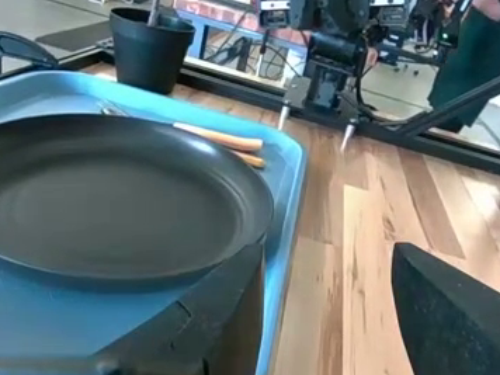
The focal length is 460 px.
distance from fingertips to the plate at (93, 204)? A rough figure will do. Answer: around 33 cm
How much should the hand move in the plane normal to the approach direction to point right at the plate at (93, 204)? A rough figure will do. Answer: left: 18 cm / down: 9 cm
